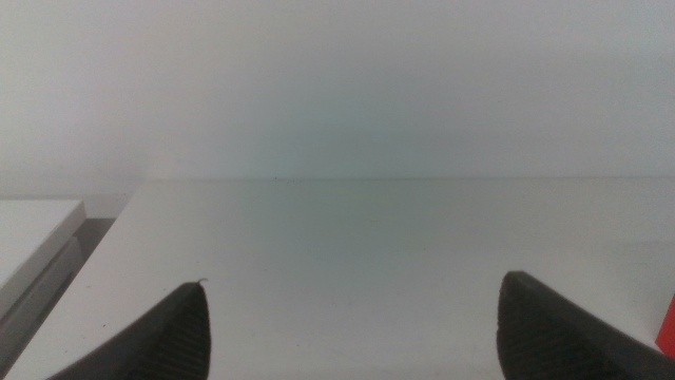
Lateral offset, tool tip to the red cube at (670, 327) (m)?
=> Right 0.244 m.
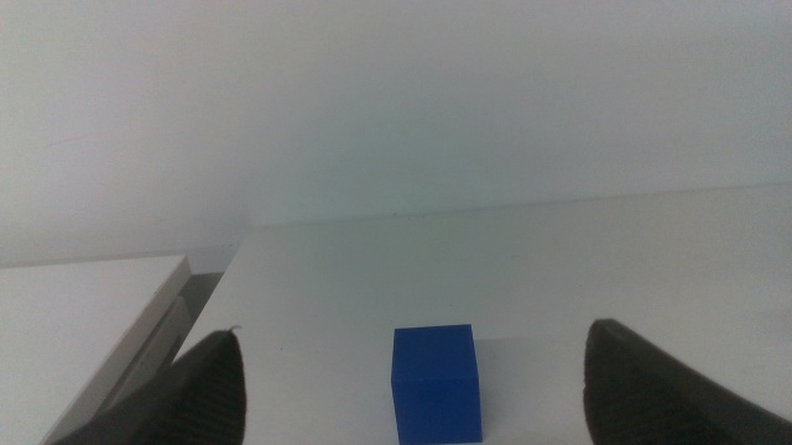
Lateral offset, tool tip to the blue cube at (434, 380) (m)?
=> Right 0.018 m.
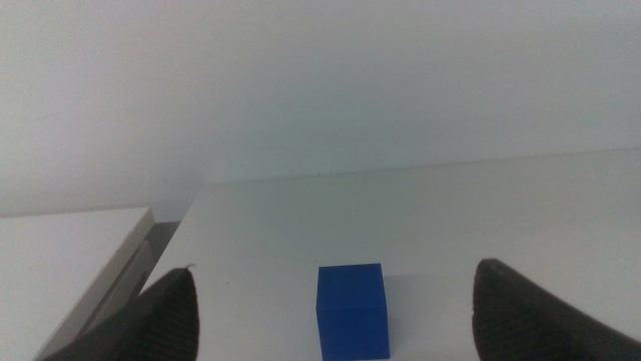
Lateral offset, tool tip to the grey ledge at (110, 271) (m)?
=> Left 0.225 m.
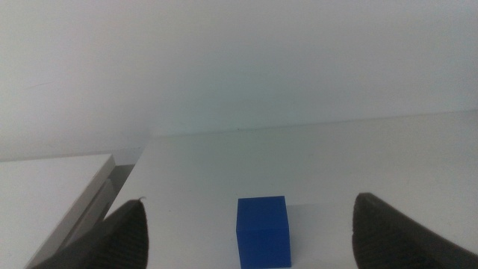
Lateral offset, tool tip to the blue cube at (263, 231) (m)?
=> Right 0.019 m.
